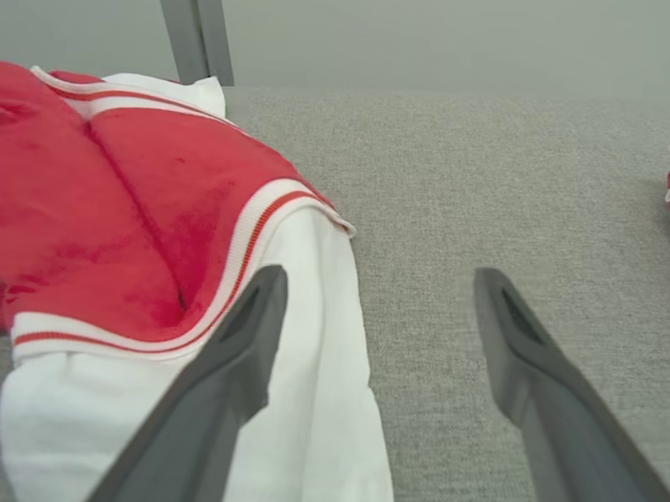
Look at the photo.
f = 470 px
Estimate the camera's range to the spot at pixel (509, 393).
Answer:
8.5 cm
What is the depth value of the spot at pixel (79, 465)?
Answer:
12.8 cm
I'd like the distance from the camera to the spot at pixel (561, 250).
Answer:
21.7 cm
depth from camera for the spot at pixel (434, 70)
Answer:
63.6 cm
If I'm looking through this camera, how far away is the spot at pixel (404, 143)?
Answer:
29.2 cm
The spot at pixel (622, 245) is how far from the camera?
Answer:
22.0 cm
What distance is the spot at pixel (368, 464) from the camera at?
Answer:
14.3 cm
